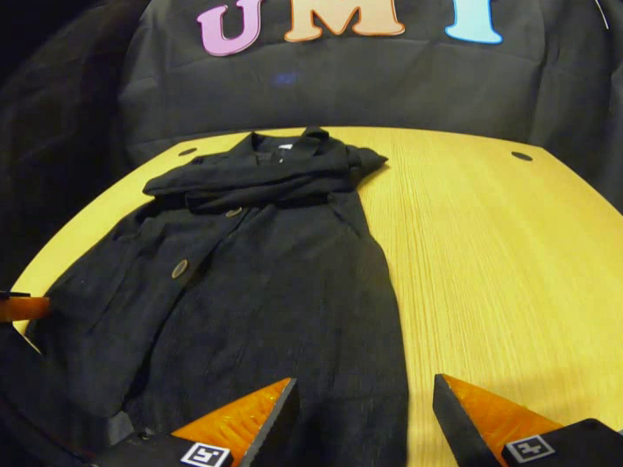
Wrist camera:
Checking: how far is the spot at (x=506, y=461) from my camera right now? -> 43 mm.
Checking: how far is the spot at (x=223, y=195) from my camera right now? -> 358 mm.
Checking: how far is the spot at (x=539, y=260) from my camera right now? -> 243 mm.
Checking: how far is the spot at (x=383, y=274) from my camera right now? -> 234 mm.
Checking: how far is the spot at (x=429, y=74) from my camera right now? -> 674 mm.
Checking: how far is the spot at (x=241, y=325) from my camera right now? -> 203 mm.
